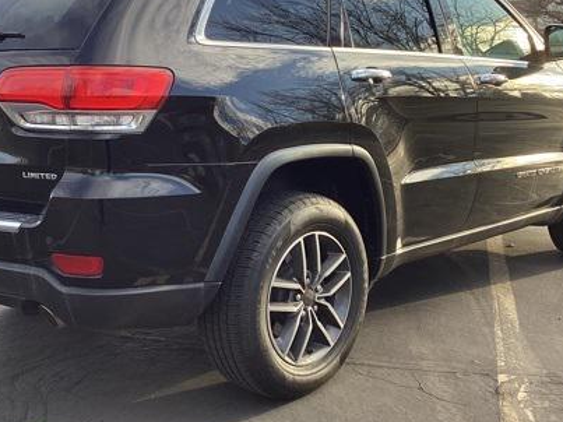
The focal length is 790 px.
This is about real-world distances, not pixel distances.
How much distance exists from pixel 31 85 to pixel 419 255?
6.99ft

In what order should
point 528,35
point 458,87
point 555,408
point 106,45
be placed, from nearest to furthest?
point 106,45 → point 555,408 → point 458,87 → point 528,35

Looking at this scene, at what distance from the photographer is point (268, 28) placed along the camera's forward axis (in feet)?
10.6

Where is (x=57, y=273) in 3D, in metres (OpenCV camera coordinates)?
(-0.79, 0.22, 2.77)

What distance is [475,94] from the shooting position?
421cm

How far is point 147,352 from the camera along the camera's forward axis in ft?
12.8

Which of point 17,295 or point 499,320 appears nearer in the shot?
point 17,295

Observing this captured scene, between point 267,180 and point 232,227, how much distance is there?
30 cm

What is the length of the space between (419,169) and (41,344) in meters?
2.09

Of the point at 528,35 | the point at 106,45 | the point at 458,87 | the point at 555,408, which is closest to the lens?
the point at 106,45

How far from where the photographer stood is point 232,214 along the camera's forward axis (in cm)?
296

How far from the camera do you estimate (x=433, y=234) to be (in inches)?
160

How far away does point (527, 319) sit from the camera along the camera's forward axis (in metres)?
4.44

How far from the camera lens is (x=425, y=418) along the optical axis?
10.7ft

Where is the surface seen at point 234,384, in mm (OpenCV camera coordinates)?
(-211, 769, 3527)

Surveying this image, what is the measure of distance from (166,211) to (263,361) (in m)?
0.77

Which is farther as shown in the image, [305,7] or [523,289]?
[523,289]

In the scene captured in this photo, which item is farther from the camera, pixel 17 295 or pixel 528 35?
pixel 528 35

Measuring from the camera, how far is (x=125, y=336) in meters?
4.13

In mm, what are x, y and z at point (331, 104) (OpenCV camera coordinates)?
(207, -443, 3299)

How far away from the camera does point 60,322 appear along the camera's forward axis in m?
2.87

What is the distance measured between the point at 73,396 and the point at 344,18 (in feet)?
6.72

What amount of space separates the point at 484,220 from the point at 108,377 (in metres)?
2.19
